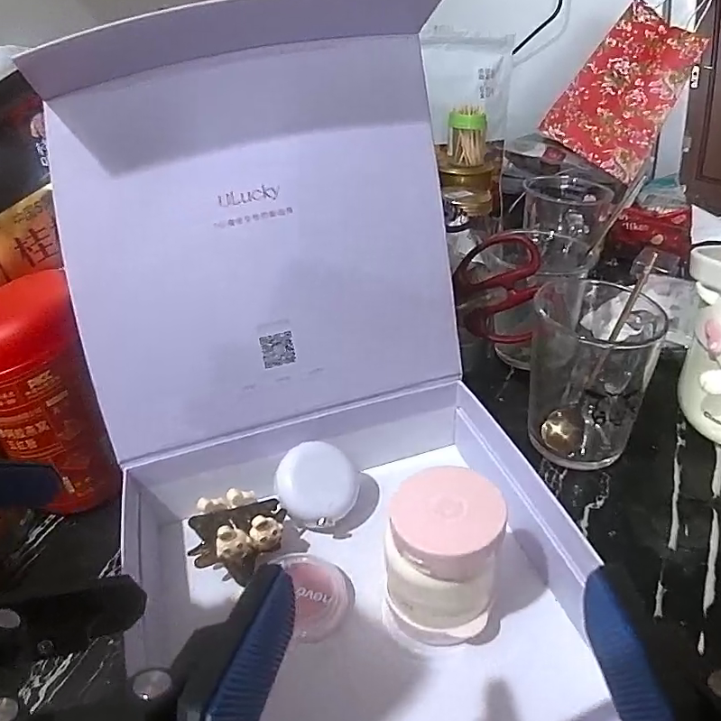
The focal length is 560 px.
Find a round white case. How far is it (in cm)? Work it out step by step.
Position in the image: (316, 481)
Edge pixels: (300, 527), (335, 446)
Size in pixels = sqrt((335 - 300)^2 + (527 - 446)^2) = 88 px
Actual size ≈ 5.2 cm
Distance = focal length * actual size / size in pixels = 560 * 5.2 / 88 = 33.1 cm
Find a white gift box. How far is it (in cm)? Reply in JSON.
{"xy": [443, 706], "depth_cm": 25.0}
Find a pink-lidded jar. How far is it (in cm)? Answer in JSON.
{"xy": [443, 541], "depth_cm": 22.1}
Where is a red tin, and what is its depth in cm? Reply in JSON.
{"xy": [28, 389], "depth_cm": 26.9}
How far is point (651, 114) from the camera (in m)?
0.613
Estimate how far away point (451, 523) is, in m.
0.228
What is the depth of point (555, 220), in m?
0.500
